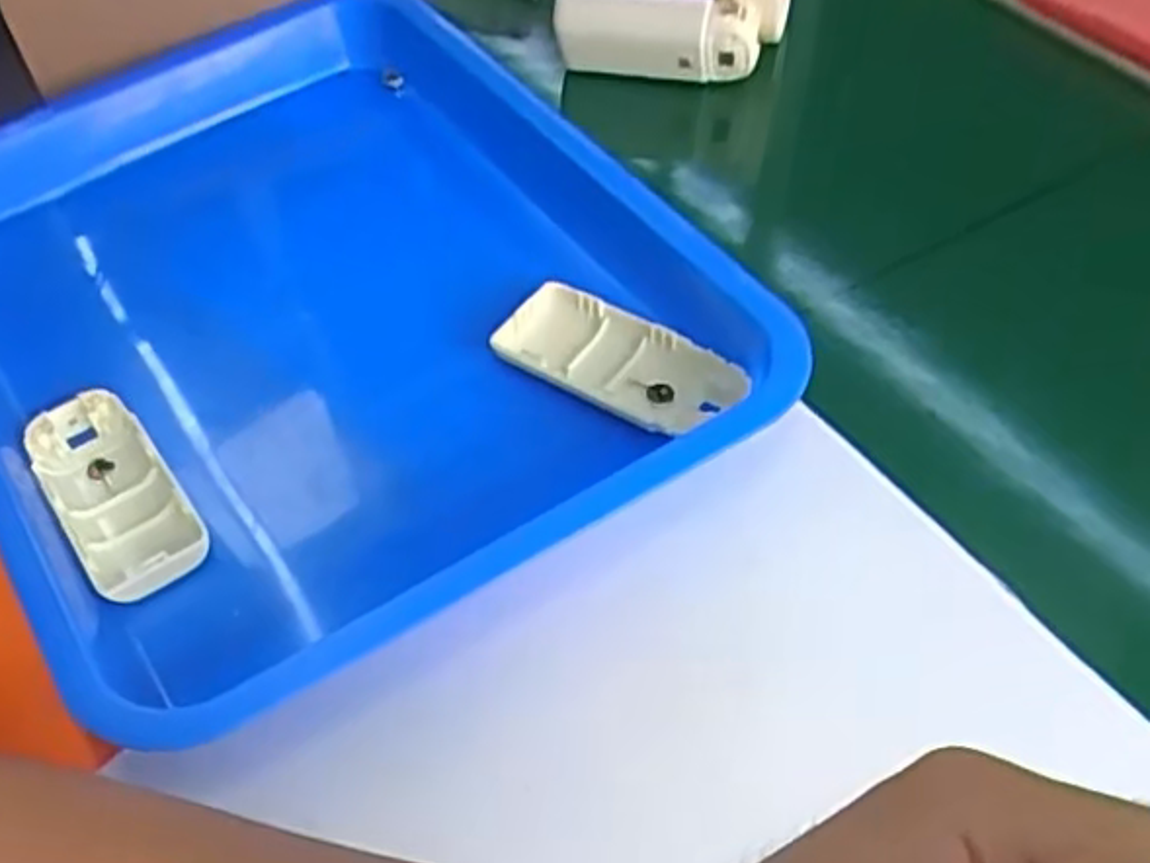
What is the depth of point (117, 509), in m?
0.442
